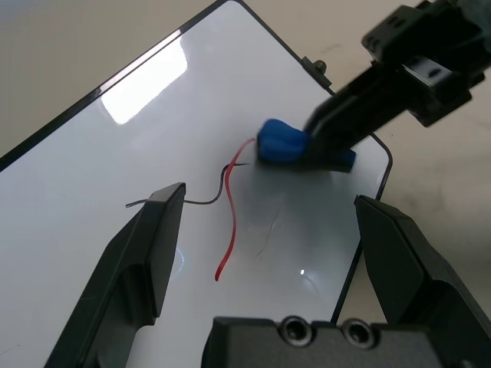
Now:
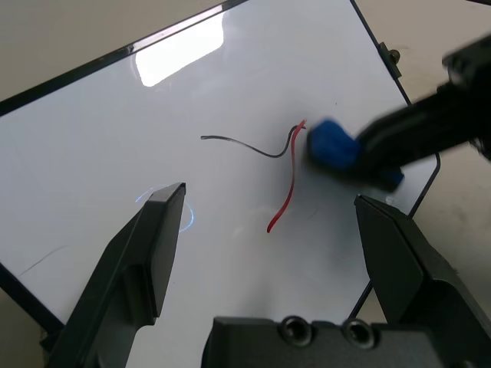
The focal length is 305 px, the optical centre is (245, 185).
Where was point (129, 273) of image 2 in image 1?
on the gripper
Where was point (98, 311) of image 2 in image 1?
on the gripper
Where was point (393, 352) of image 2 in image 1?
on the gripper
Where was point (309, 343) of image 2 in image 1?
on the gripper
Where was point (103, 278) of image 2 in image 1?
on the gripper
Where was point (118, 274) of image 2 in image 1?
on the gripper
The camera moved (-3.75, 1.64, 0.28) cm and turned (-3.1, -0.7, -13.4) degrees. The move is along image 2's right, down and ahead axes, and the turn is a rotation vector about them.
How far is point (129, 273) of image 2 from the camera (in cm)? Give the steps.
Match in image 1: it moves with the camera, so can't triangulate
Depth by eye ≈ 7.8 cm
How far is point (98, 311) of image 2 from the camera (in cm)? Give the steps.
Match in image 1: it moves with the camera, so can't triangulate
Depth by eye ≈ 6.7 cm
